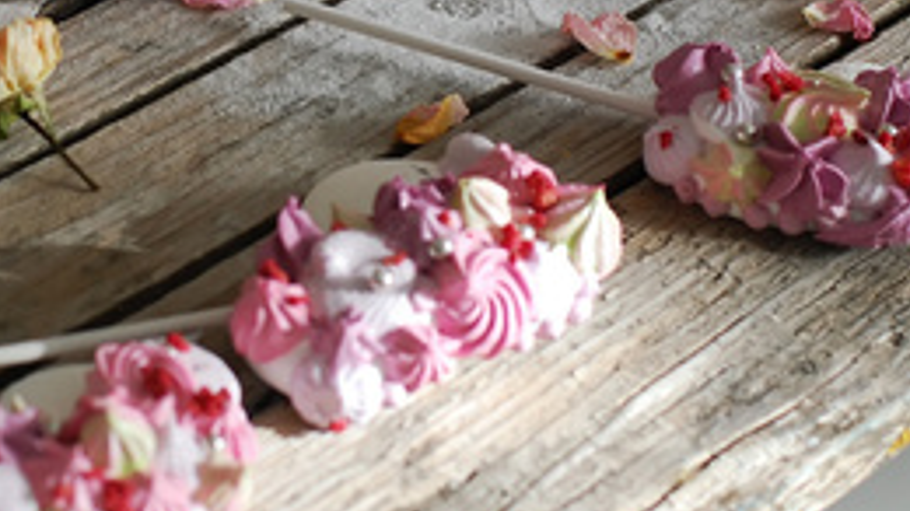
[request] 60 mm wide hole, the pink meringue treat at pixel x=421, y=278 pass or not
Write 1 for yes and 0 for no.
[reply] 1
[request] how long is the thing, the pink meringue treat at pixel x=421, y=278
[reply] 86 mm or so.
[request] What's the camera's distance to the pink meringue treat at pixel x=421, y=278?
[reply] 694 mm.
